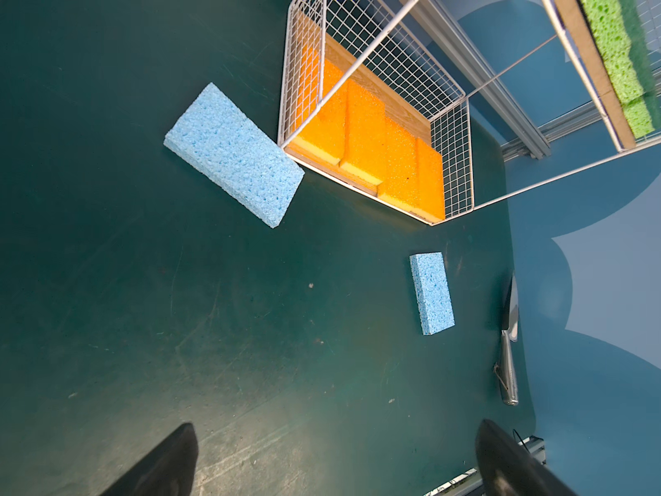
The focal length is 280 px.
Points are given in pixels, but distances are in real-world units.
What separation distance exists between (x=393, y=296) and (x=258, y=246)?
207 millimetres

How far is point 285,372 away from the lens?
27.8 cm

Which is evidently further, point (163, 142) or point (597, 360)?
point (597, 360)

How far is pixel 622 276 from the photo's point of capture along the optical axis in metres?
0.57

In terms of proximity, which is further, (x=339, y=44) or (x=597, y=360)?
(x=597, y=360)

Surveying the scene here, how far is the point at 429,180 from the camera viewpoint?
17.38 inches

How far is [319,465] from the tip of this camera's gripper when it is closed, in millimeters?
246

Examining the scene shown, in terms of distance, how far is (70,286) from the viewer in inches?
7.79

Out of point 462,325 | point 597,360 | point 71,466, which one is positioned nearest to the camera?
point 71,466

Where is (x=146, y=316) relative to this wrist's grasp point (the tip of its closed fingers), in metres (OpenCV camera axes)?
(-0.147, -0.005, 0.128)

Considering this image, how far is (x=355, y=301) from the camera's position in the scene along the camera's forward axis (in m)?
0.35

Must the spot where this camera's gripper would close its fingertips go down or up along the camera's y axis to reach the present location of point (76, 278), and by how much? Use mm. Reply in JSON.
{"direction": "up", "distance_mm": 36}

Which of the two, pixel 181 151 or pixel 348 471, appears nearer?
pixel 181 151

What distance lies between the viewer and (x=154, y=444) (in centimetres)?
20.6

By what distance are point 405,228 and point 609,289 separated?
0.52m

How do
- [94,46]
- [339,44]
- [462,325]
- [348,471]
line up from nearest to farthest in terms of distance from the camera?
[94,46] < [348,471] < [339,44] < [462,325]

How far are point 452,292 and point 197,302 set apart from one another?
0.42 metres

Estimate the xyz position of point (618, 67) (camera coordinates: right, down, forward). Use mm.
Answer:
(218, -128, 212)

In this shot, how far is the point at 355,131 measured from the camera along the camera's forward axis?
35.5cm

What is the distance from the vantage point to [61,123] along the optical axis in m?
0.21

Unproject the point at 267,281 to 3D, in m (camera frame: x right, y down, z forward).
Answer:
(-0.064, 0.034, 0.285)

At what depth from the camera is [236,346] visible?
25.5 cm

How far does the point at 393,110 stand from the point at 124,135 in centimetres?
37.1

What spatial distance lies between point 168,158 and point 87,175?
0.191ft

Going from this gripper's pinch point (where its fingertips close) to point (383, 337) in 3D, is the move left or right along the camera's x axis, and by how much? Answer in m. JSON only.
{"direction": "right", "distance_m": 0.070}

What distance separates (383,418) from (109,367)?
297mm

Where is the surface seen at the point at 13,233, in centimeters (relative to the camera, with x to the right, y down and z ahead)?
(-20.6, -0.9, 18.8)
